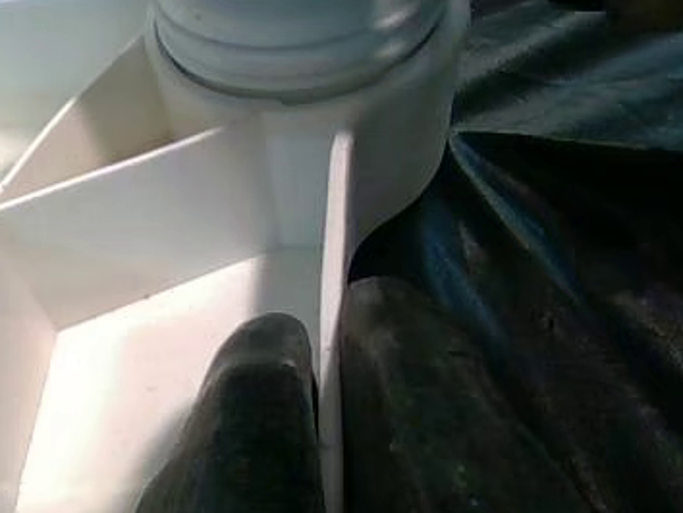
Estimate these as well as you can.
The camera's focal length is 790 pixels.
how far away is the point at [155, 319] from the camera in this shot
Somewhere near 13.6 centimeters.
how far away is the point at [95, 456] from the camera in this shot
Somewhere near 12.0 centimeters.
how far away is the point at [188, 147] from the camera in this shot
Somewhere near 12.1 centimeters.
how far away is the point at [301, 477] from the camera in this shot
Somewhere near 6.6 centimeters.
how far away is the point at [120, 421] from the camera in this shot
Somewhere near 12.4 centimeters.
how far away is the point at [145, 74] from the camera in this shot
Somewhere near 14.2 centimeters.
